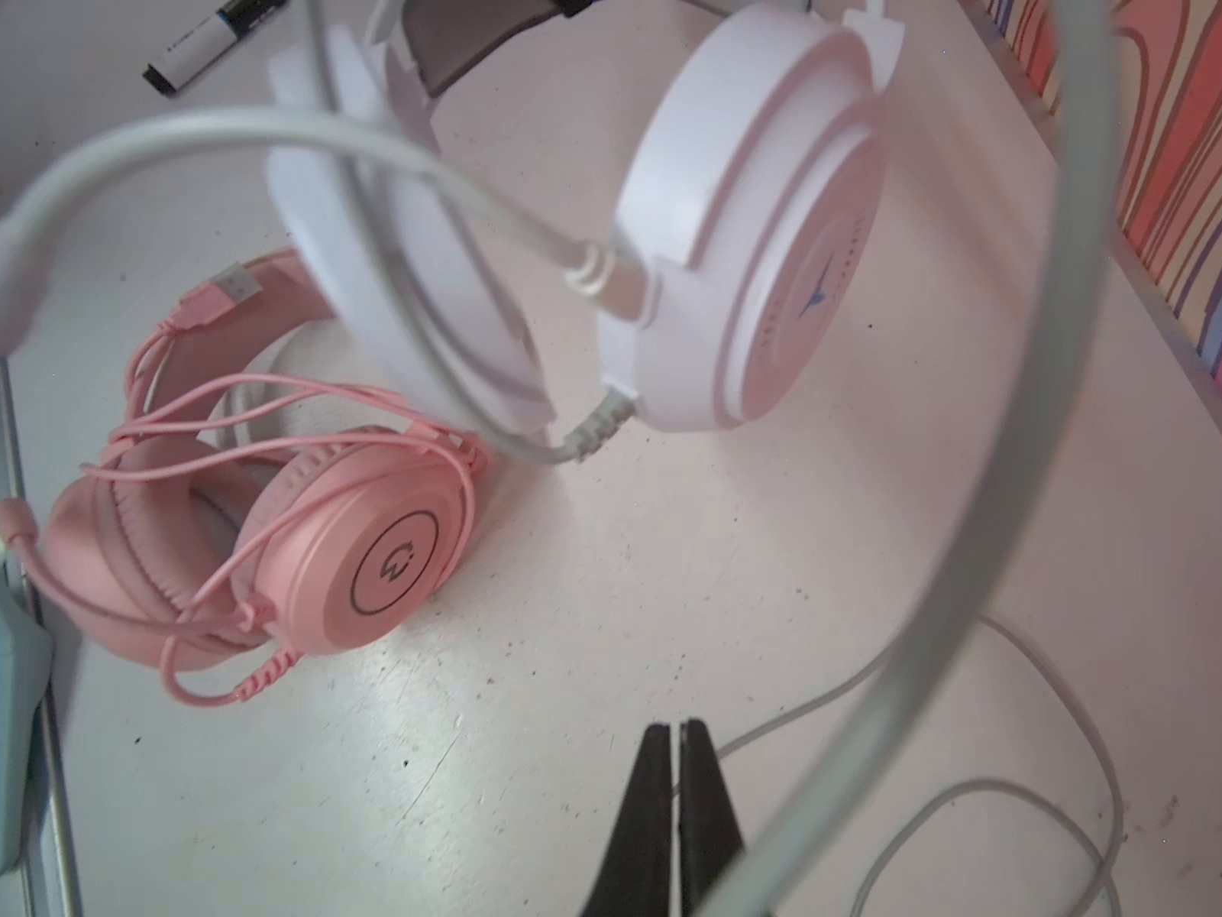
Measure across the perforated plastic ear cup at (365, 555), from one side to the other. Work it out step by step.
Actual size ≈ 9.3 cm
Edges: (280, 473), (418, 605)
Size in the image = √((418 - 280)² + (605 - 473)²) = 191 px
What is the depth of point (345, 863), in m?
0.268
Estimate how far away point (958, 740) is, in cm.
29.1
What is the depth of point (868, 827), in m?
0.279
